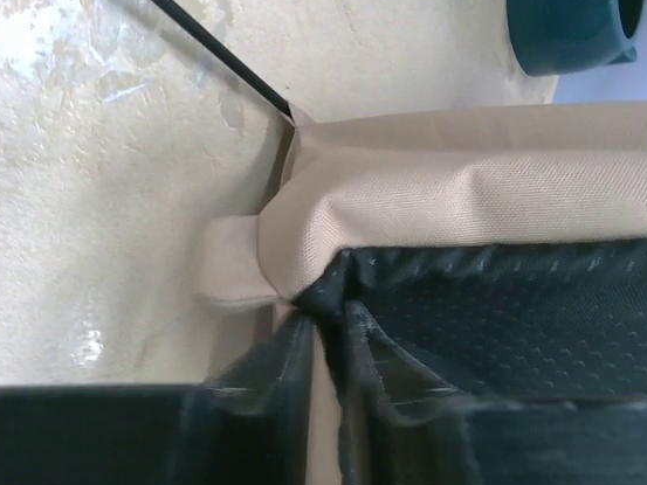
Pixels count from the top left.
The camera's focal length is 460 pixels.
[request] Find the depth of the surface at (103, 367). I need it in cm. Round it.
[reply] 22 cm
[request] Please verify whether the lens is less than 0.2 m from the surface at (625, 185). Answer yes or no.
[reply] yes
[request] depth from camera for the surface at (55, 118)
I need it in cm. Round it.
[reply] 18 cm
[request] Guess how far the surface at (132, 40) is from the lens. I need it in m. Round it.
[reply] 0.19 m
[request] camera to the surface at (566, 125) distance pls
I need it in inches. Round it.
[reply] 7 in
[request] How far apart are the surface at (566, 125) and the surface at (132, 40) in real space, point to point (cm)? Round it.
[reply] 18 cm
